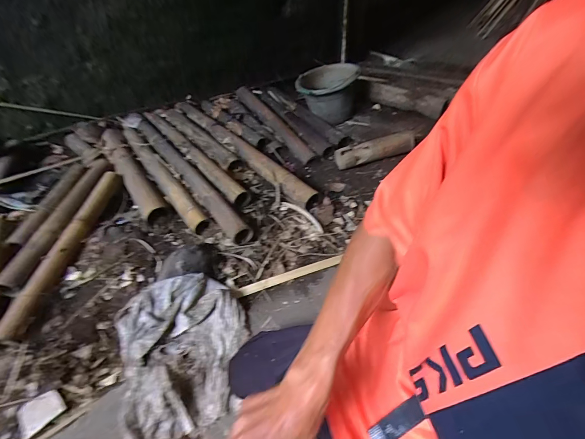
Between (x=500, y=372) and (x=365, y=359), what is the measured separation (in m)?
0.253

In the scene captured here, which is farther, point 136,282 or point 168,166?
point 168,166

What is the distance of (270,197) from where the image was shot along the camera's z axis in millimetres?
1072

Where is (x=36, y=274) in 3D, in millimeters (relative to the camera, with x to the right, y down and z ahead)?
(-661, 143, 800)

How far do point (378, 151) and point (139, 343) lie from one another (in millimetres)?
1015

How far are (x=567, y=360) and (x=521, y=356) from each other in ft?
0.088

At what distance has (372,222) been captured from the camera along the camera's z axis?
34.8 cm

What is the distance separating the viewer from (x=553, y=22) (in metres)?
0.171

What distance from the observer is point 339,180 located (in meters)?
1.153

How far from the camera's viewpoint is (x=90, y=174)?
1.076m

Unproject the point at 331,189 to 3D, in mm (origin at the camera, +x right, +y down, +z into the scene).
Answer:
(141, -109, 1109)

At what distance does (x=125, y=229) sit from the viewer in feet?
3.124

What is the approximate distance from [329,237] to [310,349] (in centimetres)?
62.4

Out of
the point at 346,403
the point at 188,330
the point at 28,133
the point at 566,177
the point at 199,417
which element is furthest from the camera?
the point at 28,133

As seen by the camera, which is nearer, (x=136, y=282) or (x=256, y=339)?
(x=256, y=339)

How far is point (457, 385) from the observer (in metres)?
0.240

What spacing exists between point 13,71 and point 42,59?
0.104m

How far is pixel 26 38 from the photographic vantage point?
3.352ft

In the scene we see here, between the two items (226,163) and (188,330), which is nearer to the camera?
(188,330)

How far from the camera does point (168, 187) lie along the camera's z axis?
1013 mm

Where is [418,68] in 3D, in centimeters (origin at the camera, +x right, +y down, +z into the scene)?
(73.9, -88.8, 181.9)

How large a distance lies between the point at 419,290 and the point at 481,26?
265.7cm

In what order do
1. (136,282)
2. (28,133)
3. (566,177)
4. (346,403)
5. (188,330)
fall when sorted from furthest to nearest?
(28,133) > (136,282) > (188,330) > (346,403) > (566,177)
